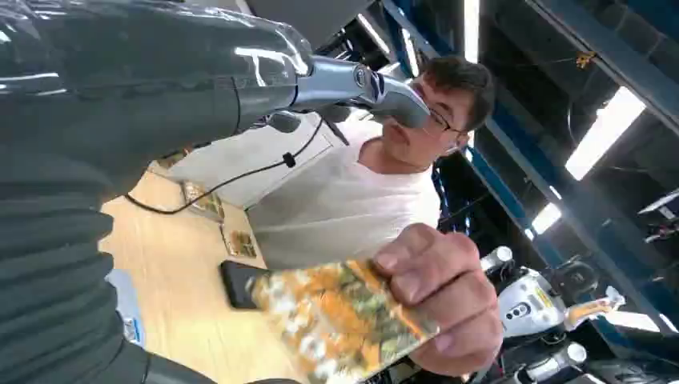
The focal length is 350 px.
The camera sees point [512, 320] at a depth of 1.74 metres.
